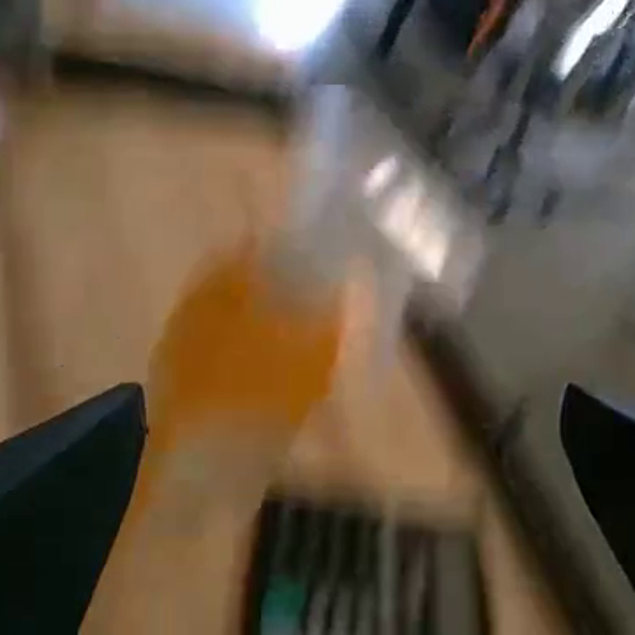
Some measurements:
Suppose someone exchanges the positions of the black calculator and the orange spray bottle at (239,362); where would the orange spray bottle at (239,362) sit relative to the black calculator in the photo, left or right?
right

Were the wrist camera rolled upside down about its lens axis, would the black calculator show up to the right or left of the orange spray bottle at (239,362)?
left

